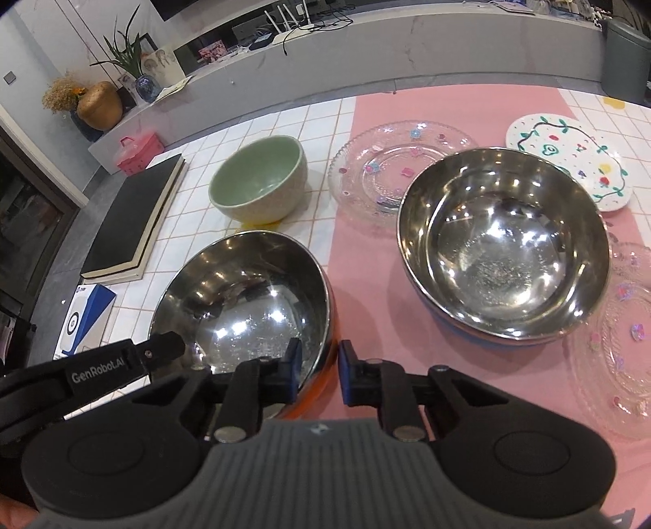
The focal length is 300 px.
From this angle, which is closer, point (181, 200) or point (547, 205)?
point (547, 205)

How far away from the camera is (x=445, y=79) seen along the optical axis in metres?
1.057

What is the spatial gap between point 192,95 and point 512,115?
1564 mm

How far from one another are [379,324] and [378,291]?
0.027 m

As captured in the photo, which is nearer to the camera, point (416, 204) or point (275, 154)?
point (416, 204)

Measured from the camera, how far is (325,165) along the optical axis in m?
0.319

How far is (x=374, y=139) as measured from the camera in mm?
311

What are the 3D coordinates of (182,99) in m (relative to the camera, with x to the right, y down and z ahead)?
(-0.744, -0.942, 1.320)

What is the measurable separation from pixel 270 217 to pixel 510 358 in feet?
0.742

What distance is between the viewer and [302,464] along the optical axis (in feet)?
0.154

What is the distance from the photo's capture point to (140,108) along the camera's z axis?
4.703ft

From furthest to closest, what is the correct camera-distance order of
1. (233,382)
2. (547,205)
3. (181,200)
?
(181,200)
(547,205)
(233,382)

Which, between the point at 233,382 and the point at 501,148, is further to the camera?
the point at 501,148

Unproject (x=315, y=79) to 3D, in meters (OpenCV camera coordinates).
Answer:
(-0.025, -0.900, 1.207)

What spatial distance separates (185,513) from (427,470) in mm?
41

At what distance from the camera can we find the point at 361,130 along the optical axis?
33.2cm

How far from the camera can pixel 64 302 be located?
1.229 metres

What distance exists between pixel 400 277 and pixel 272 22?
154.0cm

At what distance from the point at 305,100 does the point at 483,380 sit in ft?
4.691

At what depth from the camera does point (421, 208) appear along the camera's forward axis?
6.72 inches

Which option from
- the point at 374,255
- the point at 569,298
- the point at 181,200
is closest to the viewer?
the point at 569,298

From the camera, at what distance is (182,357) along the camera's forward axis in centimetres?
17.2

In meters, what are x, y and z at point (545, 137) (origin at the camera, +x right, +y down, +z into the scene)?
(0.239, -0.146, 0.235)
